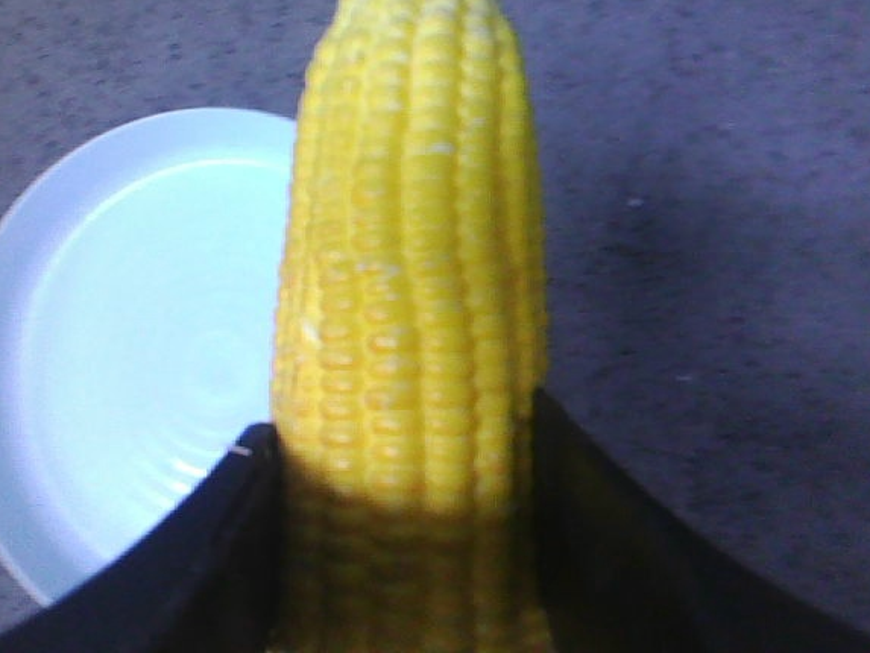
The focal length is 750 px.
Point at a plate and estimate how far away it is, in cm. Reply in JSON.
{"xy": [113, 348], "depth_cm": 27.5}
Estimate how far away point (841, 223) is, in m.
0.241
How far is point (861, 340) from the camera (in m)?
0.233
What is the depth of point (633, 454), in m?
0.239
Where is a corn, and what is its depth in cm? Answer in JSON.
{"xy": [409, 365], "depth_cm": 10.2}
